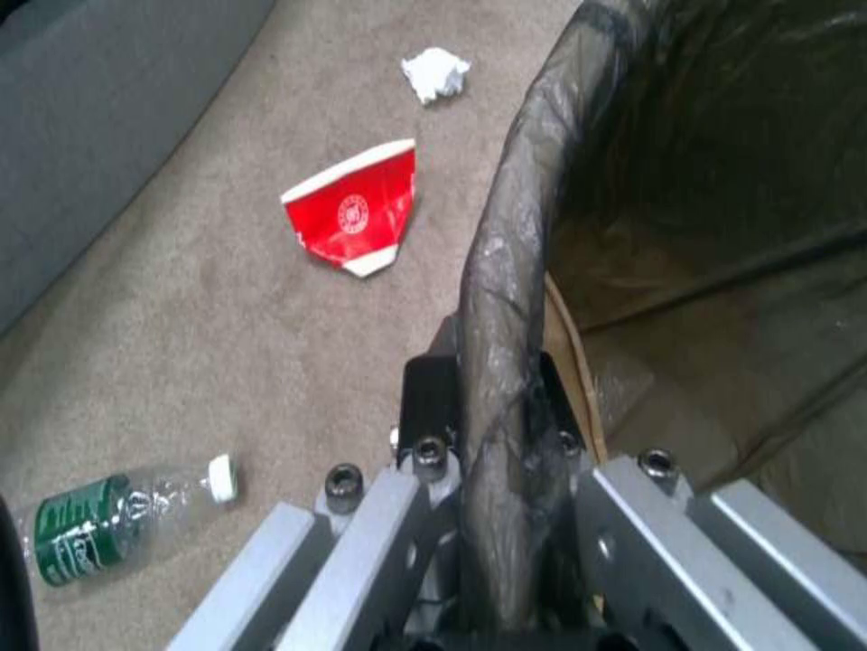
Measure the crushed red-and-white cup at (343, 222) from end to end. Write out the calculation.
Real span ≈ 14.6 cm
Opposite edges: (299, 243), (413, 191)
Span in pixels = sqrt((413 - 299)^2 + (243 - 191)^2) = 125 px
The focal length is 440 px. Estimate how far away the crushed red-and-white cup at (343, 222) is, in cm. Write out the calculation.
Depth = focal length * real span / span in pixels = 440 * 14.6 / 125 = 51.4 cm
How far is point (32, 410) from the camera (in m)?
0.46
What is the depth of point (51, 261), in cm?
50.4
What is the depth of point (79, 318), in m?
0.51
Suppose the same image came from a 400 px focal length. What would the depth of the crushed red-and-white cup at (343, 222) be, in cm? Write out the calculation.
Depth = focal length * real span / span in pixels = 400 * 14.6 / 125 = 46.7 cm
